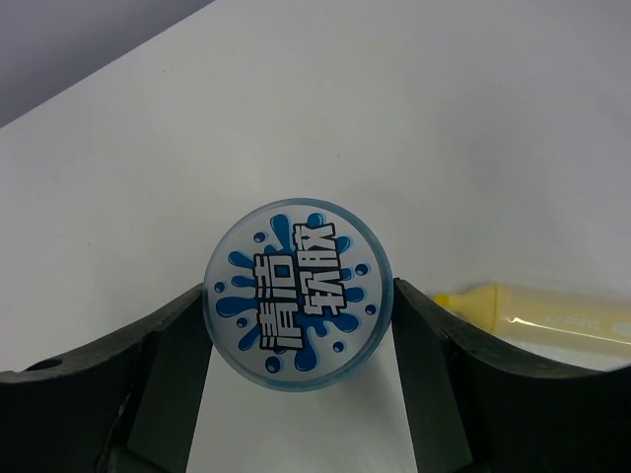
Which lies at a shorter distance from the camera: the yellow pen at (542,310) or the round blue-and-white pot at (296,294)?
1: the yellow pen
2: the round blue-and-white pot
2
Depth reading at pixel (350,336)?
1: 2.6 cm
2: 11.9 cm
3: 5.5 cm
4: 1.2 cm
2
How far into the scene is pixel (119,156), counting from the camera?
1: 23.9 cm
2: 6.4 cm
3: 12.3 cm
1
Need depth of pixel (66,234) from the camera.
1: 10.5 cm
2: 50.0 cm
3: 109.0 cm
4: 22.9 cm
4
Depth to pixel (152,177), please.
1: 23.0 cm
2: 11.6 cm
1
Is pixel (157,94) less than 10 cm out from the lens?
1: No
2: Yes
1
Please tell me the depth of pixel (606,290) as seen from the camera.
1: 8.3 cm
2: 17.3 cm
2
